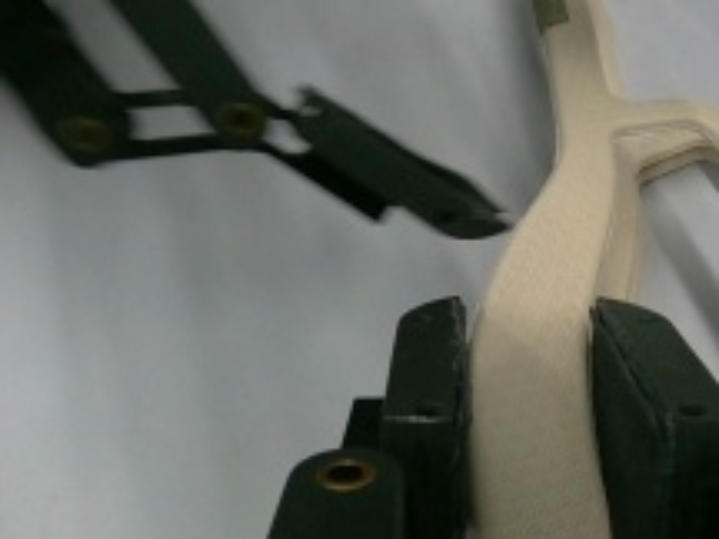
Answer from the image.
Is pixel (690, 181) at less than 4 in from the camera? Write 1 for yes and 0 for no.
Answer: 0
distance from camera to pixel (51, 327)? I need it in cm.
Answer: That's 20.5 cm.
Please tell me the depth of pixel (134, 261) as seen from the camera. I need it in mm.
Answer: It's roughly 207 mm from the lens.
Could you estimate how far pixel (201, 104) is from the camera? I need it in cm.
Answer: Close to 11.8 cm.
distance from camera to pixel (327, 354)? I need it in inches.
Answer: It's roughly 6.8 in from the lens.
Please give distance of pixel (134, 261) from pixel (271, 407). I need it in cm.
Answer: ~6.4 cm
